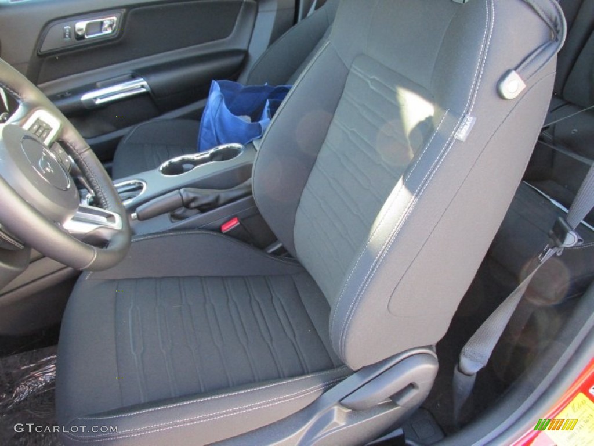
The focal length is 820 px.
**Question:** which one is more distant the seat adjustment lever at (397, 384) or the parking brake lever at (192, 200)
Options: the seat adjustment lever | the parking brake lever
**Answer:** the parking brake lever

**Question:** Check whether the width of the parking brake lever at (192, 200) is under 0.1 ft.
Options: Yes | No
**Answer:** No

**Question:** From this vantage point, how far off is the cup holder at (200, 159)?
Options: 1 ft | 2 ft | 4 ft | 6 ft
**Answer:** 6 ft

